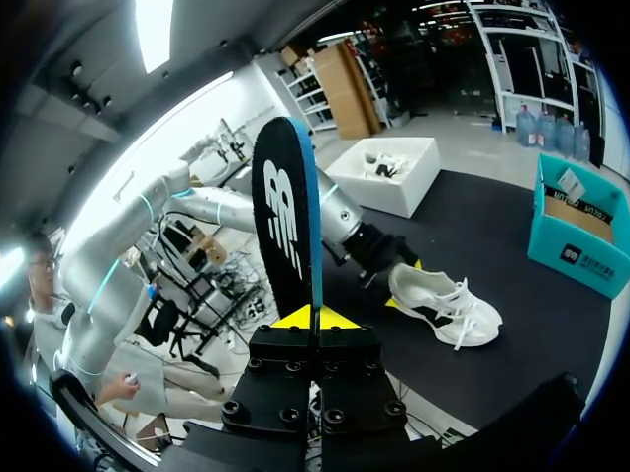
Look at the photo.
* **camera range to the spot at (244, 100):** 3806 millimetres
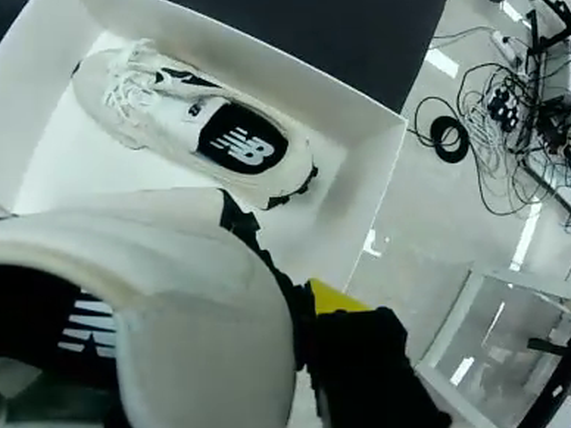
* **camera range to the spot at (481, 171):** 1183 millimetres
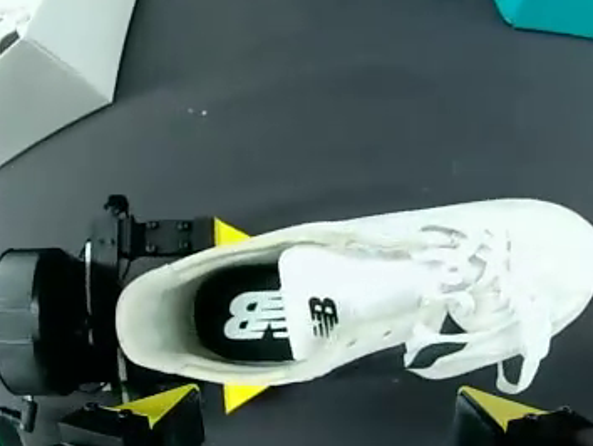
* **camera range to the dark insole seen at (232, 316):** 214 millimetres
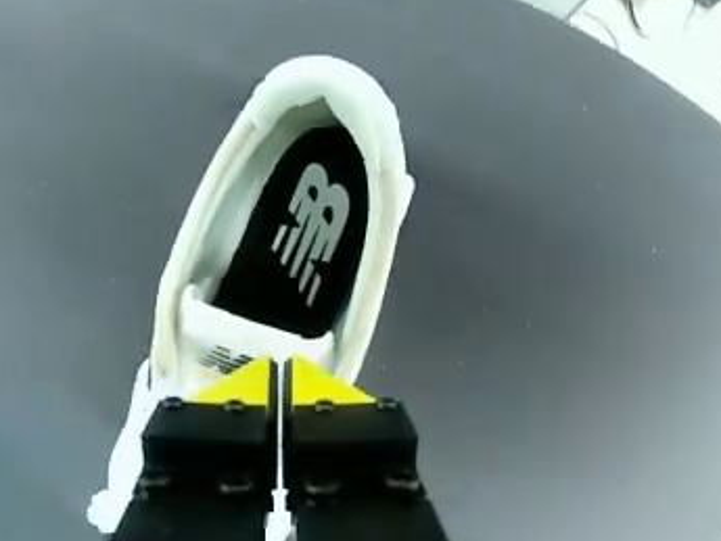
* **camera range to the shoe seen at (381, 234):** 149 millimetres
